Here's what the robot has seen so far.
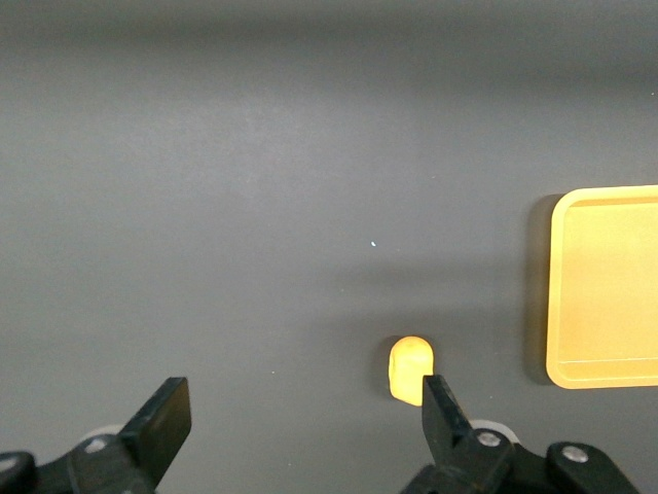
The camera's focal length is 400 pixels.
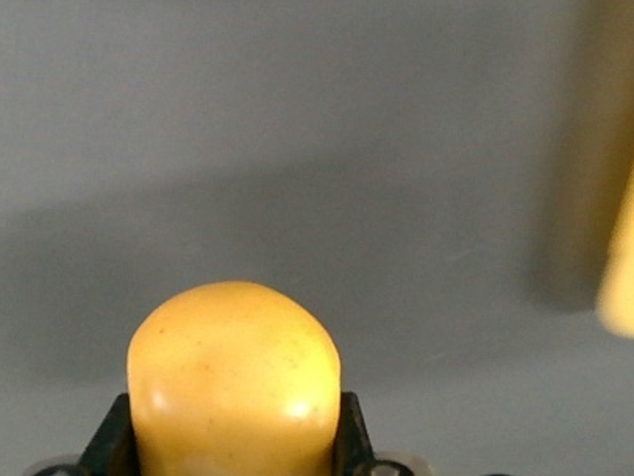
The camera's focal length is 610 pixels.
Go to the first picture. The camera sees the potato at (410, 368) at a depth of 49.6 centimetres.
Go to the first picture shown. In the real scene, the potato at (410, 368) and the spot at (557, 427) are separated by 25.2 centimetres, point to point.
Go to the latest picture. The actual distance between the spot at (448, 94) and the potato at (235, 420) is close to 14.1 centimetres.
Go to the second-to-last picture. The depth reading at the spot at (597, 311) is 52.7 centimetres.
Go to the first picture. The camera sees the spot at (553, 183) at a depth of 50.5 centimetres.
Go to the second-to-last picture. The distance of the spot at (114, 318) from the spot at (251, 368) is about 19.8 centimetres.
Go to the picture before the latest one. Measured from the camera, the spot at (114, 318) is 53.9 centimetres away.
